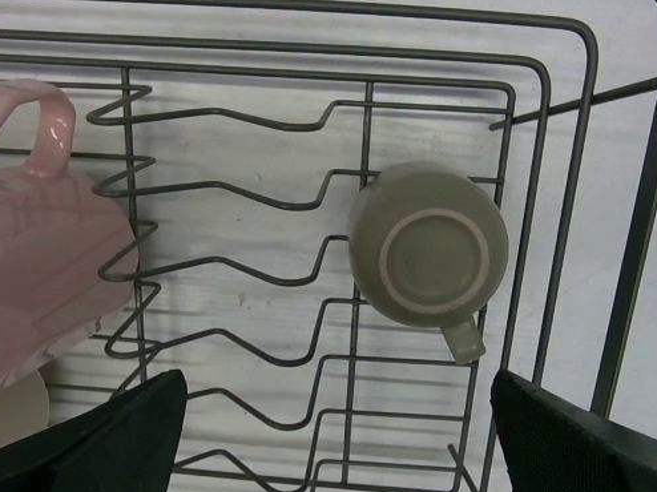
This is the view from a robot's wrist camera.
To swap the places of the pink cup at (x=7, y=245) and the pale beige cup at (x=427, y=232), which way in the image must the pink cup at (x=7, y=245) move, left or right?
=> right
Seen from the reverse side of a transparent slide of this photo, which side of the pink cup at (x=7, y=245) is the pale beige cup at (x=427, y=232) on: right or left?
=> left
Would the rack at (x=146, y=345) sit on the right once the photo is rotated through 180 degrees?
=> yes
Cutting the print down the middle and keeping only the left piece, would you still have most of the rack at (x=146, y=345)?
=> yes
